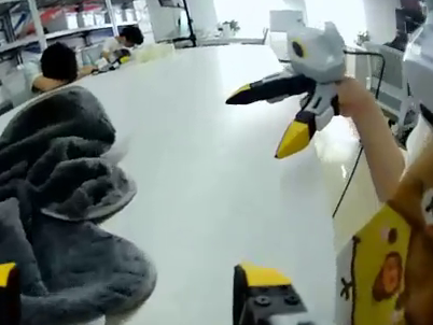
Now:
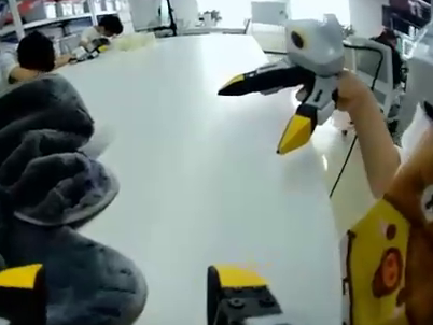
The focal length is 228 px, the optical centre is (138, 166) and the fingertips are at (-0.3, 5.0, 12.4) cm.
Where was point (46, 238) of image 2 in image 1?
[70, 231]
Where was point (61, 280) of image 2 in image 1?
[80, 266]
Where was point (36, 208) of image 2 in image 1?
[62, 204]
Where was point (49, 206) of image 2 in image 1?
[74, 203]
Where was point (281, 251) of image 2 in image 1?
[281, 248]
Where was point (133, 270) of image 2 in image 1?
[145, 258]
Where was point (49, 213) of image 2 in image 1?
[74, 210]
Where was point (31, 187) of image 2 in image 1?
[59, 187]
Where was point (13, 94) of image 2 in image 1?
[42, 104]
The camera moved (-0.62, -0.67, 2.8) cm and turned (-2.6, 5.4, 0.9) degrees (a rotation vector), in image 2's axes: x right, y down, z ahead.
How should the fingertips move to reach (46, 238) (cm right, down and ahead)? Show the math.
Same point in image 1: (70, 231)
Lens distortion: too large to triangulate
Depth ~ 17.8 cm
Right of the camera ~ -7.9 cm
Down from the camera ~ 6.2 cm
Offset = (right, down, depth) - fingertips = (-7.9, 6.2, 17.8) - (-0.3, 5.0, 12.4) = (-7.6, 1.2, 5.4) cm
Between the fingers? no
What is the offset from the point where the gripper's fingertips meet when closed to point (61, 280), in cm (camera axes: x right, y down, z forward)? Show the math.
Same point in image 1: (80, 266)
Lens distortion: too large to triangulate
Depth ~ 14.7 cm
Right of the camera ~ -5.7 cm
Down from the camera ~ 8.5 cm
Offset = (right, down, depth) - fingertips = (-5.7, 8.5, 14.7) - (-0.3, 5.0, 12.4) = (-5.4, 3.5, 2.3) cm
Between the fingers? no
